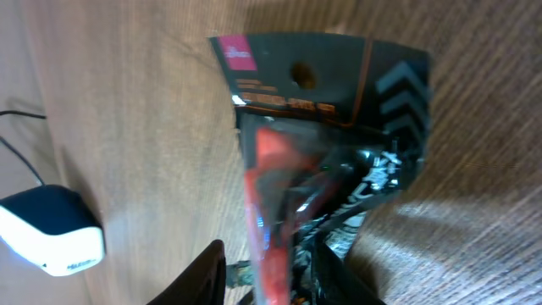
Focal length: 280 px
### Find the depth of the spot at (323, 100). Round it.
0.09 m

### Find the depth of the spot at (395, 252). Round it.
0.09 m

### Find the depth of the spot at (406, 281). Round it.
0.10 m

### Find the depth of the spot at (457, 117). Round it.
0.07 m

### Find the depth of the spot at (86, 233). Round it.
0.35 m

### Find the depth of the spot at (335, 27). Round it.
0.09 m

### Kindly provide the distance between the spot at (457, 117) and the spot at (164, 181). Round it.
0.18 m

